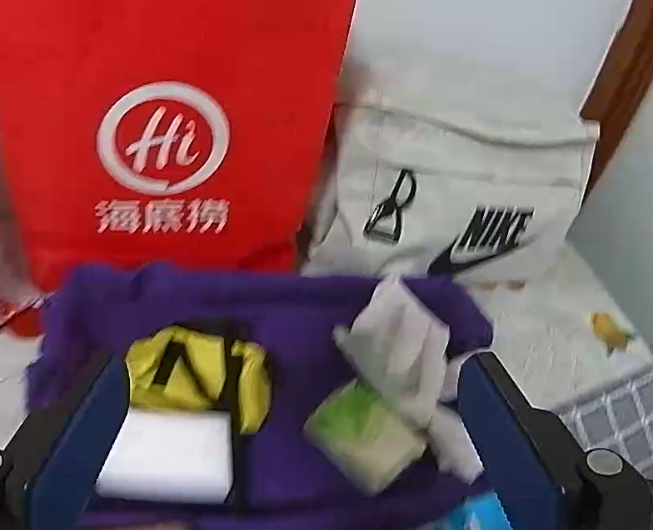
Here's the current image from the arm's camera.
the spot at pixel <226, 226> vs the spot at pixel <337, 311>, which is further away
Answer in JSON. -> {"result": "spot at pixel <337, 311>"}
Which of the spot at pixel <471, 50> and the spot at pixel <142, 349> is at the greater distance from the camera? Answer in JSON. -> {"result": "spot at pixel <471, 50>"}
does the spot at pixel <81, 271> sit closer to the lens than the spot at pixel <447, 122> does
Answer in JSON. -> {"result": true}
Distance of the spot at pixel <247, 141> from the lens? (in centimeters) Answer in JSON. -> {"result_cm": 33.2}
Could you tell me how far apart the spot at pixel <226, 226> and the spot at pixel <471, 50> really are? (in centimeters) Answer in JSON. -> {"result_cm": 34.2}
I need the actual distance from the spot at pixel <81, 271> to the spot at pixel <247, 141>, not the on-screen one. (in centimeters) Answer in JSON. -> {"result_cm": 16.6}
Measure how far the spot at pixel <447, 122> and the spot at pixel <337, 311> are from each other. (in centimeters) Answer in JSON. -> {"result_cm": 18.9}
